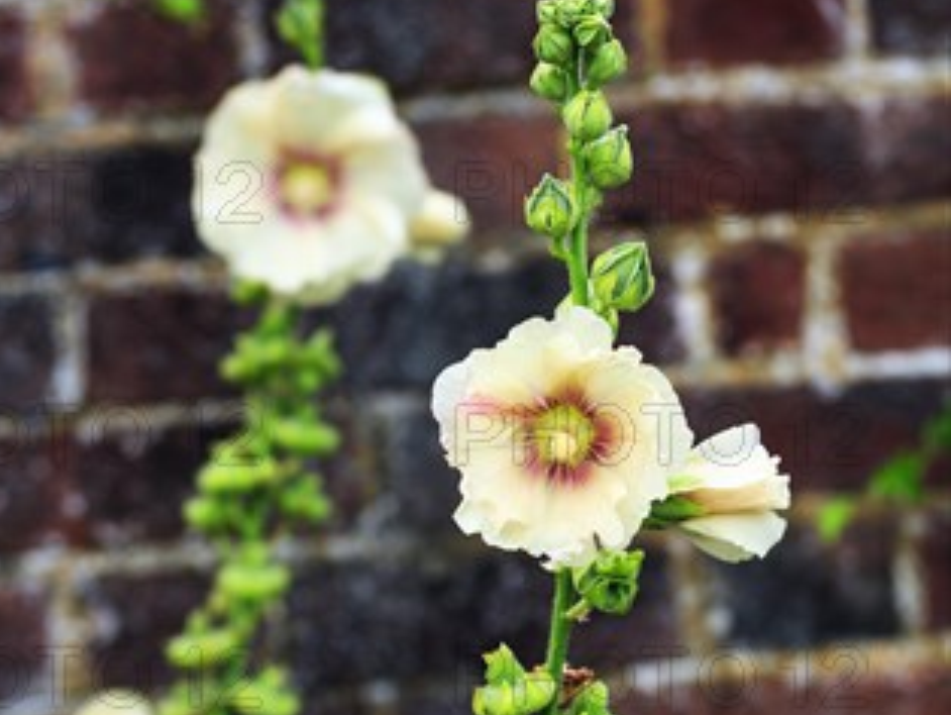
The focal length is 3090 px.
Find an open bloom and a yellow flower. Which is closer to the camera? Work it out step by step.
Open bloom: at (313, 183), depth ≈ 154.0 cm
Yellow flower: at (558, 437), depth ≈ 116.0 cm
Compare the depths: 116.0 < 154.0
Closer to the camera: yellow flower
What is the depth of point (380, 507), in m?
1.65
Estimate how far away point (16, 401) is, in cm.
166.4
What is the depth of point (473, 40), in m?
1.65
